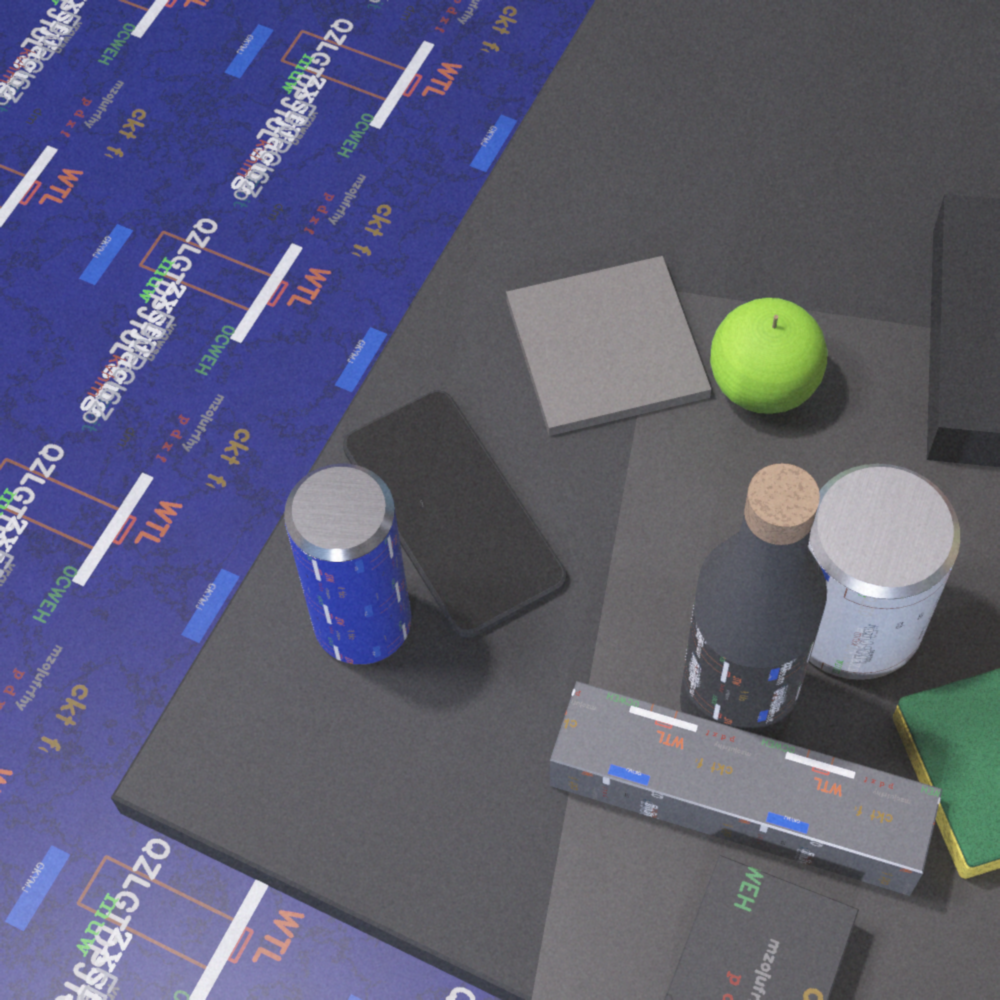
Distance (the can seen at (349,562), the spot at (418,515)):
149 mm
the spot at (727,346) depth (from camera):
1054 mm
the tile seen at (607,345) compared to the can seen at (349,562), nearer:
The can
camera-to-spot at (285,547) distance:
1058 mm
